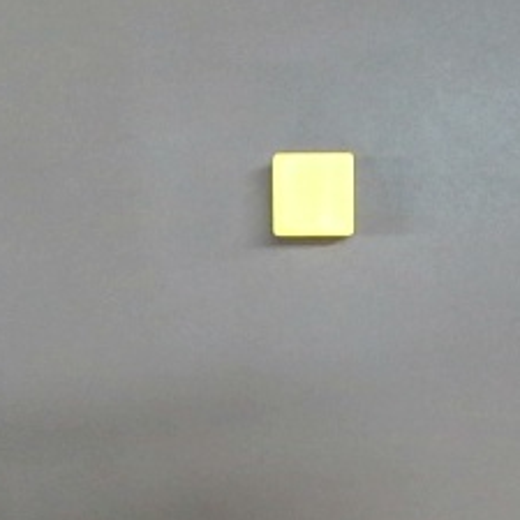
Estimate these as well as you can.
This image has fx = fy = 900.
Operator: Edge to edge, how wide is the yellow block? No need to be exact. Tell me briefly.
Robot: About 5 cm, judging by the image.
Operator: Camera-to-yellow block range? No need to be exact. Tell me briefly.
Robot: Close to 56 cm.
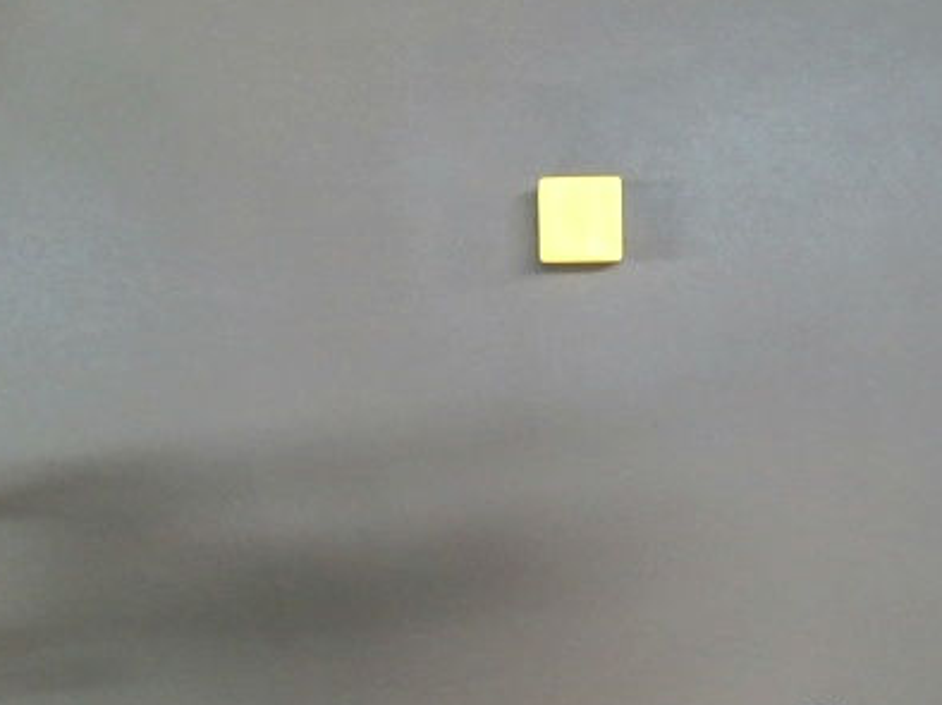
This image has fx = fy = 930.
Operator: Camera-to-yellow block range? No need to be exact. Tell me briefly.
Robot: Close to 56 cm.
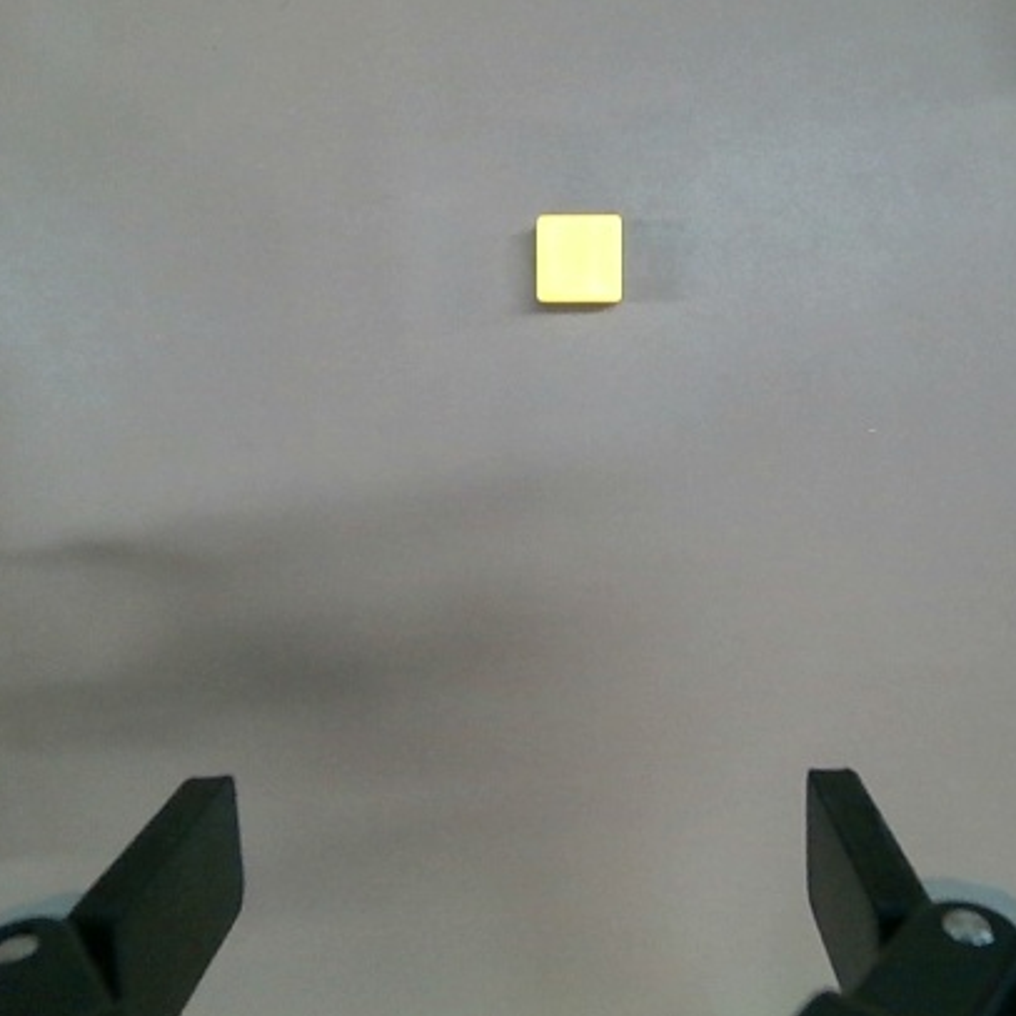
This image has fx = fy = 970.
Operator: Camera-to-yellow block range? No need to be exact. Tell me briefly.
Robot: Close to 57 cm.
